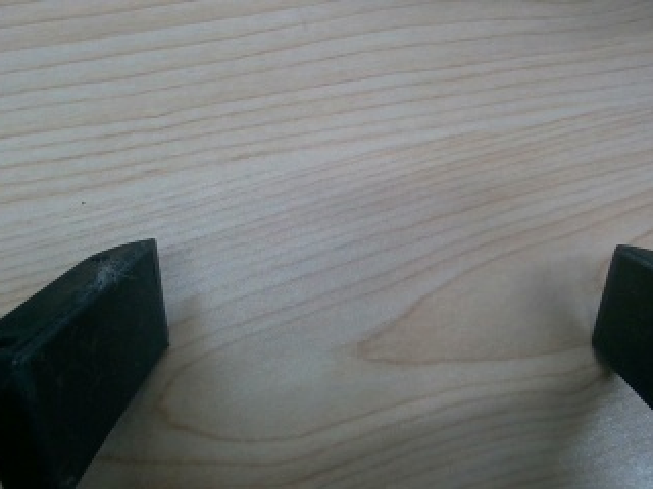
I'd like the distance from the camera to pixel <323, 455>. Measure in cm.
Its depth is about 8.9 centimetres.
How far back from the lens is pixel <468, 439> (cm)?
About 8.9 centimetres.
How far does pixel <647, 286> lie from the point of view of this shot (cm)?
7.2 centimetres or so.
